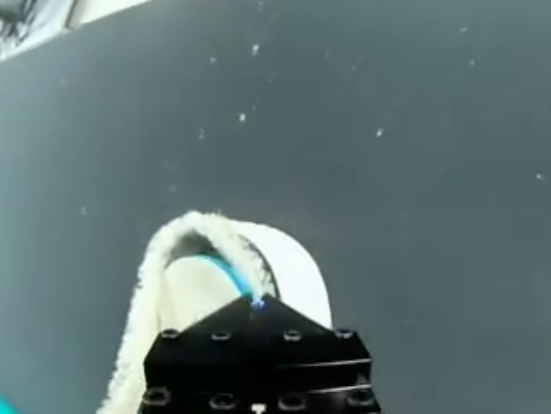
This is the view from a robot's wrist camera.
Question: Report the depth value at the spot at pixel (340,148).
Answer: 0.173 meters.

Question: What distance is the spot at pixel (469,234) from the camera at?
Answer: 0.149 meters.

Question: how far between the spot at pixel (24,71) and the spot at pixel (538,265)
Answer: 0.440 meters.

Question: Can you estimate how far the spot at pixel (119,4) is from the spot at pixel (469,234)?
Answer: 1.619 meters.

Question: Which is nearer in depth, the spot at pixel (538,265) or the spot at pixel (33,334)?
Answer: The spot at pixel (538,265).

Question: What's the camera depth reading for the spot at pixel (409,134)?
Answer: 0.163 meters.

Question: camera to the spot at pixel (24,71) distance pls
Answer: 0.288 meters.

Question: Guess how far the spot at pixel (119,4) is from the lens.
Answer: 1.280 meters.

